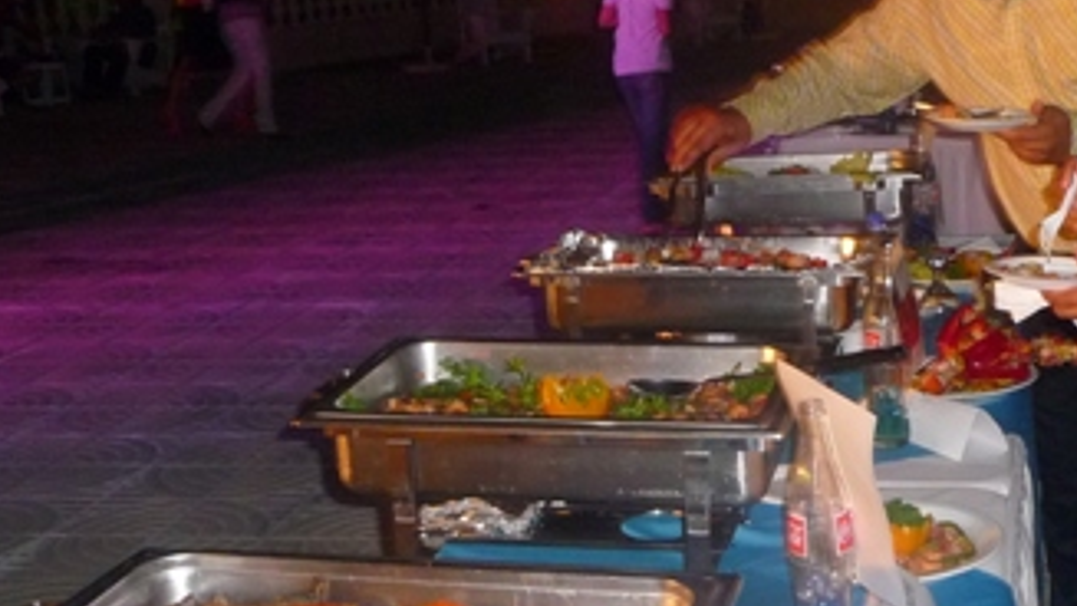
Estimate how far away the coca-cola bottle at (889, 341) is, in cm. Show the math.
Edge pixels: (890, 238), (896, 448)
Real size: about 31.6 cm
Apparent size = sqrt((896 - 890)^2 + (448 - 238)^2) = 210 px
Focal length: about 1710 px
Depth = focal length * real size / apparent size = 1710 * 31.6 / 210 = 257.3 cm
